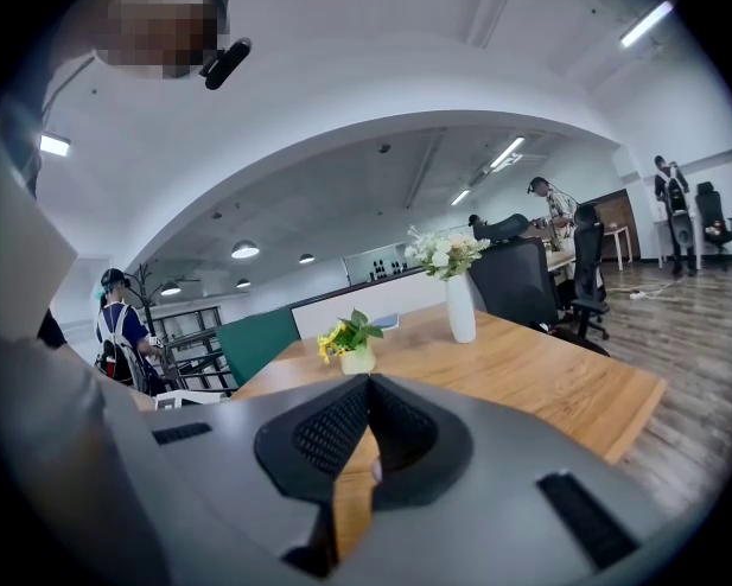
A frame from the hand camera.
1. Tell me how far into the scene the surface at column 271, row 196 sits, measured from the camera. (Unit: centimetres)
The camera is 352.5 centimetres from the surface at column 271, row 196.
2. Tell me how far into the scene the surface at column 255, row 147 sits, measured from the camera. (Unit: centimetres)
The camera is 107.2 centimetres from the surface at column 255, row 147.
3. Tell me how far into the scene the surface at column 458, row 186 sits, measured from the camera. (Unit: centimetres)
The camera is 484.2 centimetres from the surface at column 458, row 186.
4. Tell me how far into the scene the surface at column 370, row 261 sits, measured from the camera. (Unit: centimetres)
The camera is 589.1 centimetres from the surface at column 370, row 261.
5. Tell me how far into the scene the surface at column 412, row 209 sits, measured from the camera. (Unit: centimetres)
The camera is 556.1 centimetres from the surface at column 412, row 209.
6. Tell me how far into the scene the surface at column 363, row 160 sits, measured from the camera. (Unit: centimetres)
The camera is 328.0 centimetres from the surface at column 363, row 160.
